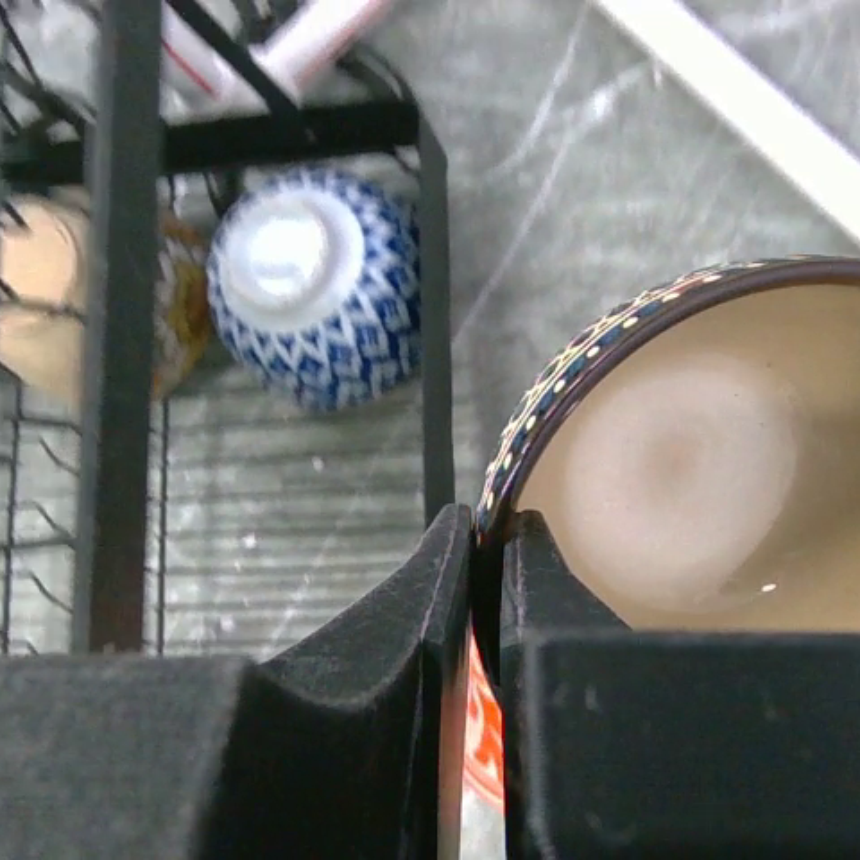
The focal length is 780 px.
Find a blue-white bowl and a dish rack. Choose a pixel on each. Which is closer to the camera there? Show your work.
Blue-white bowl: pixel (314, 242), depth ≈ 32.9 cm
Dish rack: pixel (29, 568), depth ≈ 42.5 cm
Depths: 32.9 < 42.5
Answer: blue-white bowl
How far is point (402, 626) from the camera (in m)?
0.09
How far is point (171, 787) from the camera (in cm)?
3.1
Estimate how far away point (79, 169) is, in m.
0.40
